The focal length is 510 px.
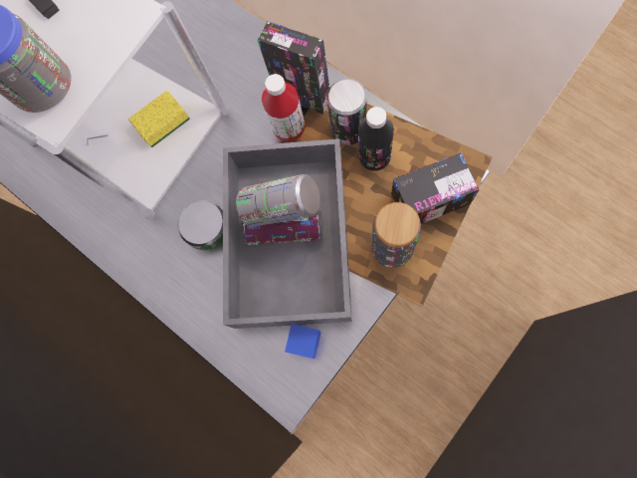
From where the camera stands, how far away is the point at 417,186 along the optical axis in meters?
0.833

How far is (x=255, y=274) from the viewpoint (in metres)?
0.897

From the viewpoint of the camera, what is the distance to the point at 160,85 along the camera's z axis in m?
1.006

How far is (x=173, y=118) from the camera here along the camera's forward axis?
94.8cm

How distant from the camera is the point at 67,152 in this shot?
675mm

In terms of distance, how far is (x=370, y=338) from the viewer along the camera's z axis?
1542 mm

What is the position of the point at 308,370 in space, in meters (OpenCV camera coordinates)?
(-0.017, 0.219, 0.854)

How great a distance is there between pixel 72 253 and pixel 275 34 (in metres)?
1.067

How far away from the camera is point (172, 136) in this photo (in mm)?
976

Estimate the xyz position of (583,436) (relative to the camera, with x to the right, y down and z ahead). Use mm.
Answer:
(386, 287, 737)

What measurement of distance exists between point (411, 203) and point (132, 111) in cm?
56.7

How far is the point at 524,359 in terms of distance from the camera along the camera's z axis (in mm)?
1318

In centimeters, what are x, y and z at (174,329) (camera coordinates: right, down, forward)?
(-24.7, 15.5, 89.2)

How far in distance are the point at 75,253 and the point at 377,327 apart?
94.9 centimetres

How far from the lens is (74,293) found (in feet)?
3.870

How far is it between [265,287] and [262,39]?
1.329 ft

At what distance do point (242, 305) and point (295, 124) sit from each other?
328 mm
